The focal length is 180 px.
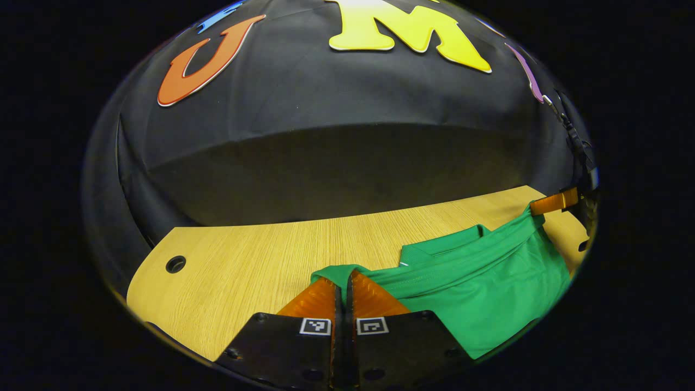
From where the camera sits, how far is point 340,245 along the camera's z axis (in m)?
0.278

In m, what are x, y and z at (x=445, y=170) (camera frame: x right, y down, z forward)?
(0.190, -0.055, 0.298)

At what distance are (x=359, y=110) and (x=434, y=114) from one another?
0.128 m

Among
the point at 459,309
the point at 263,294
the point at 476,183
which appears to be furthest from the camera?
the point at 476,183

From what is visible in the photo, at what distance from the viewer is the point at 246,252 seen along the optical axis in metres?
0.260

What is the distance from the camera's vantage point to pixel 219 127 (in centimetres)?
20.7

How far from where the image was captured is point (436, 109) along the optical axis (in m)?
0.230

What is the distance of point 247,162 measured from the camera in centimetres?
24.0

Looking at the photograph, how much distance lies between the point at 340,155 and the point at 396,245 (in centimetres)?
18.5

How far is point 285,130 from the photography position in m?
0.226

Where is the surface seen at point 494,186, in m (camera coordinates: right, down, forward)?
(0.394, -0.030, 0.346)

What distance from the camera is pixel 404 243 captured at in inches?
10.51

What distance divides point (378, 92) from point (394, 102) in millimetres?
30

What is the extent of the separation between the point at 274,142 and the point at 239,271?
0.782ft

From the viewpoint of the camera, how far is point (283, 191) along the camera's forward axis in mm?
274

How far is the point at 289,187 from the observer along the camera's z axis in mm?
272

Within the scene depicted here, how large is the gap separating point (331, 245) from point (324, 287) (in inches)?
6.75

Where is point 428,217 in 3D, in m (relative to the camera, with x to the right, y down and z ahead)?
(0.161, 0.050, 0.316)

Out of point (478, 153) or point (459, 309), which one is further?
point (478, 153)

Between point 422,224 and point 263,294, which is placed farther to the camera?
point 422,224

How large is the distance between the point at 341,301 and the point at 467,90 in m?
0.407

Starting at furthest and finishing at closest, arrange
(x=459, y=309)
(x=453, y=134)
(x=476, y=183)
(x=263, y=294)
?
(x=476, y=183)
(x=453, y=134)
(x=263, y=294)
(x=459, y=309)

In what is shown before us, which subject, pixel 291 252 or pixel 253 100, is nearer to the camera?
pixel 253 100
